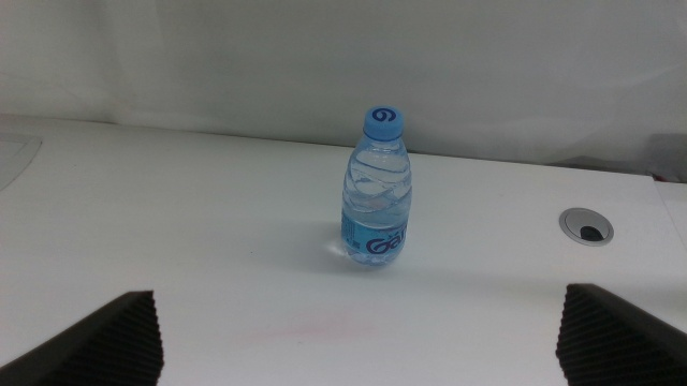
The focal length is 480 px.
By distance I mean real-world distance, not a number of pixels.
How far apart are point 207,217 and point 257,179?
7.8 cm

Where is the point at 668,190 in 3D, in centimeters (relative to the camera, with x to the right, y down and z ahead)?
(40.0, -0.4, 60.2)

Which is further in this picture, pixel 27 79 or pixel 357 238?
pixel 27 79

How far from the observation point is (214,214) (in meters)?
0.527

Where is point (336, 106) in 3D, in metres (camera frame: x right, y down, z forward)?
(-0.009, -0.109, 0.609)

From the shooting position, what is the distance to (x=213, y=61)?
57.4cm

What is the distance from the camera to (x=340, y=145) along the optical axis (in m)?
0.652

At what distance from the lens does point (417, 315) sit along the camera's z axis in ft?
1.466

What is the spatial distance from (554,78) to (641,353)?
1.766 ft

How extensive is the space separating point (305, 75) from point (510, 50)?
23.5cm

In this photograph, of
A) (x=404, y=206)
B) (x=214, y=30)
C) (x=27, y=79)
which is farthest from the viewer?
(x=27, y=79)

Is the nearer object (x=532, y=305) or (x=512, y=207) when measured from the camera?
(x=532, y=305)

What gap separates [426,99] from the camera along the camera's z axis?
0.592 metres

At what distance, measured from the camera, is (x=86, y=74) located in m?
0.594

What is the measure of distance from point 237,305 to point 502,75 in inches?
15.25

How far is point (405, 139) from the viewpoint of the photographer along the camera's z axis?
639 millimetres

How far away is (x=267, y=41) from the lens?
0.554 meters
